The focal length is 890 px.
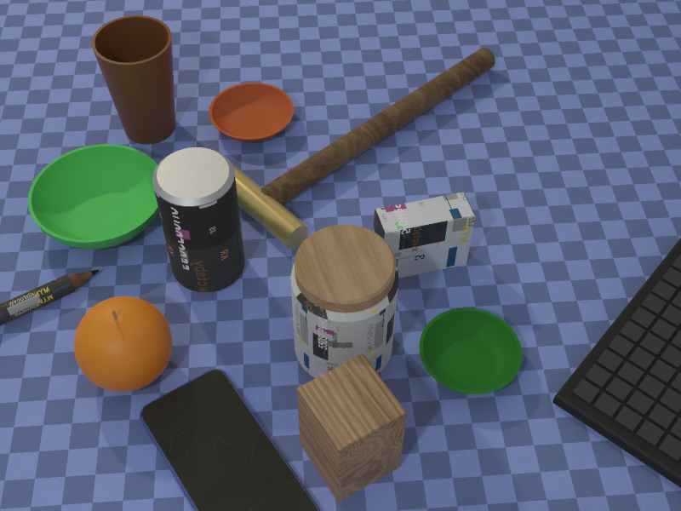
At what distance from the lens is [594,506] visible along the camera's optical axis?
670 millimetres

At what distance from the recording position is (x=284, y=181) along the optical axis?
2.771ft

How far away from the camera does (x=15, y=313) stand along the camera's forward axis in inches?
30.06

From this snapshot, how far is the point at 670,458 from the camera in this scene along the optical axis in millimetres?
680

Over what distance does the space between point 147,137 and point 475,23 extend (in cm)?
41.0

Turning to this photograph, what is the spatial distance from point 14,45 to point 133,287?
0.389 m

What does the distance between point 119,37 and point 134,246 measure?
0.212 metres

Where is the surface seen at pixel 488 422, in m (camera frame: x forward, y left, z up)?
(0.714, -0.118, -0.134)

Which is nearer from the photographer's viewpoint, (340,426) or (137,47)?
(340,426)

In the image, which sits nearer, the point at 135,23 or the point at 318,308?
the point at 318,308

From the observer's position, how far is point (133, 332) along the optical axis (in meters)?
0.684

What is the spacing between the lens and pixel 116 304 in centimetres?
69.9

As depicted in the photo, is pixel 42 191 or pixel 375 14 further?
pixel 375 14

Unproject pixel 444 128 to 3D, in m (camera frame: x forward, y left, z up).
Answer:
(0.931, -0.109, 0.133)

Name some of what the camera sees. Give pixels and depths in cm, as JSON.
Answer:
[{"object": "box", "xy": [427, 232], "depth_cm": 76.4}, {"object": "bowl", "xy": [470, 351], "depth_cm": 75.2}, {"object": "jar", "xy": [343, 298], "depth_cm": 64.5}]

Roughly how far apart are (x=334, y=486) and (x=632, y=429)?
9.32 inches

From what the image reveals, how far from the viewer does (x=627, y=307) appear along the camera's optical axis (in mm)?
770

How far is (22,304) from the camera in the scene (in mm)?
765
